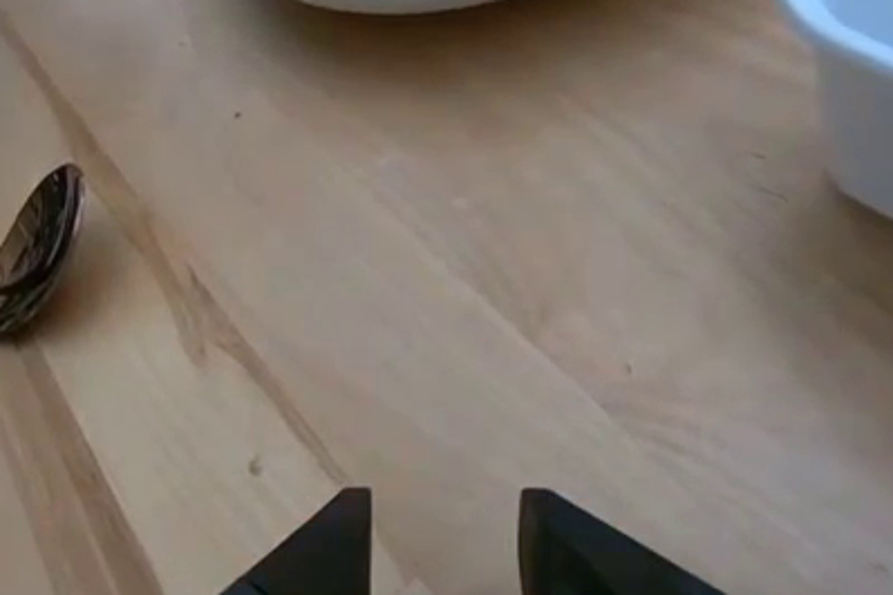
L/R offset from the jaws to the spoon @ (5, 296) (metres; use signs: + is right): -0.115
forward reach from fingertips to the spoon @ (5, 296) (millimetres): 102
